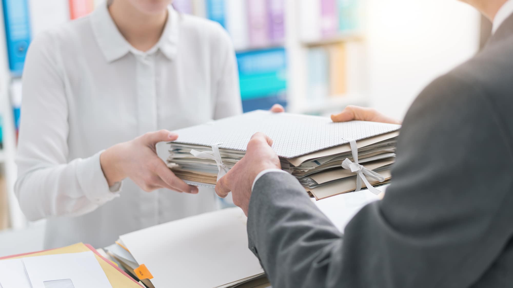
Pick the nearer of the white shirt at x=111, y=113 and the shirt cuff at x=96, y=181.
Answer: Pretty sure it's the shirt cuff.
Pick the nearer of the white ribbon bow at x=360, y=170 and the point at x=67, y=238.
Answer: Pretty sure it's the white ribbon bow at x=360, y=170.
Pick the nearer of the point at x=186, y=44 and the white document cover at x=280, y=132.
Answer: Pretty sure it's the white document cover at x=280, y=132.
Pick the nearer of the point at x=1, y=45 and the point at x=487, y=234.
Answer: Pretty sure it's the point at x=487, y=234.
Please give distance of the white ribbon bow at x=360, y=170 from the white document cover at x=280, y=132. I need it in centimeters.
Answer: 14.5 centimeters or so.
